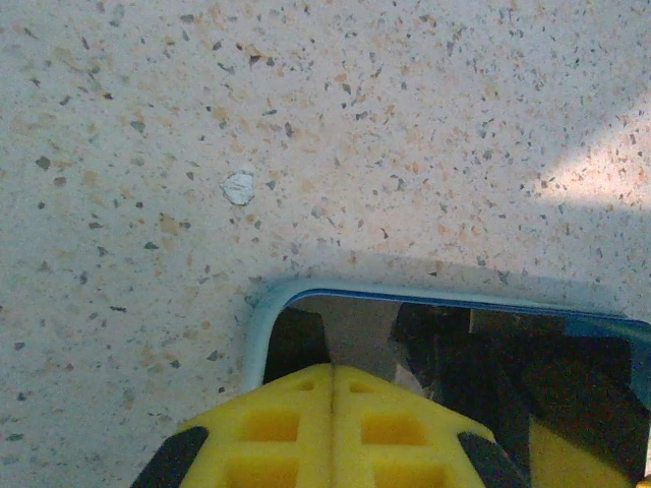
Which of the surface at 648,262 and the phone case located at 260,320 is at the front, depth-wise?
phone case located at 260,320
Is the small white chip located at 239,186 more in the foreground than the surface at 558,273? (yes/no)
yes
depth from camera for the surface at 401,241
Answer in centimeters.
11.6
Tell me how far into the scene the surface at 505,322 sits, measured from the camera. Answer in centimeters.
12.4
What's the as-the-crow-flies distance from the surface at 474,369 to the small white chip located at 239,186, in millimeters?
87
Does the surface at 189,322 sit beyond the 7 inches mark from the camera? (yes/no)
no
